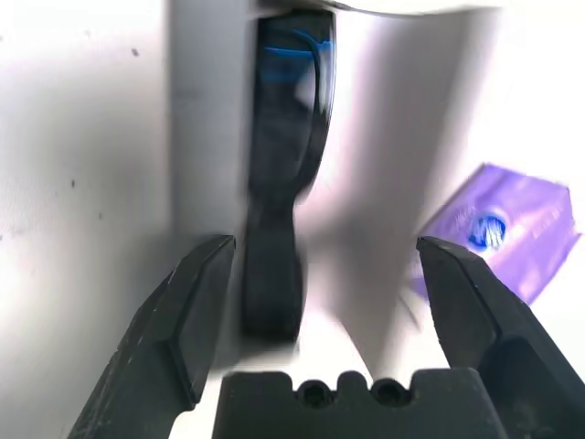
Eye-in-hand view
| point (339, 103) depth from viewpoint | 16.7 cm |
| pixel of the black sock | can't see any black sock |
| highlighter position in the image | can't see any highlighter |
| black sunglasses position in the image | (284, 138) |
